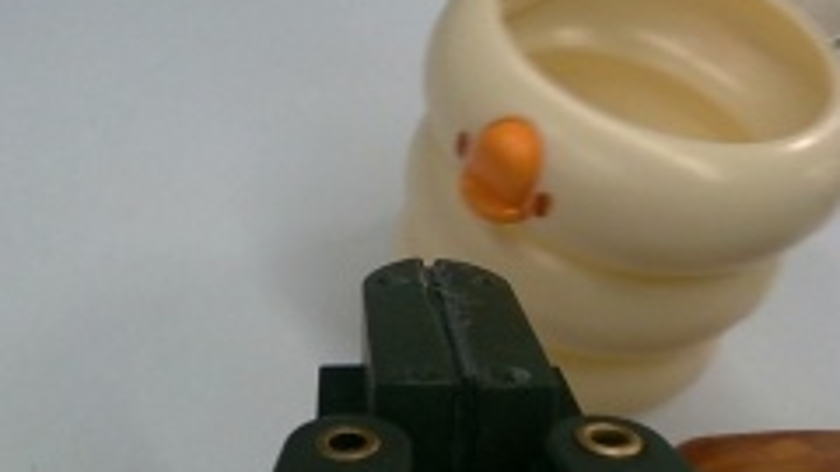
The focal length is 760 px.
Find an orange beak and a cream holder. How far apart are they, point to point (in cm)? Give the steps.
Orange beak: pixel (505, 152), depth ≈ 15.2 cm
Cream holder: pixel (638, 152), depth ≈ 14.6 cm
Offset across the image ≈ 2.5 cm
Depth offset = 15.2 - 14.6 = 0.6 cm
Straight-line distance = √(offset across the image² + depth offset²) = √(2.5² + 0.6²) = 2.6 cm
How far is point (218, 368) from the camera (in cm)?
22.1
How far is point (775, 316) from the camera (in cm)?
26.3
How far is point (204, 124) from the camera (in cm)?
28.3
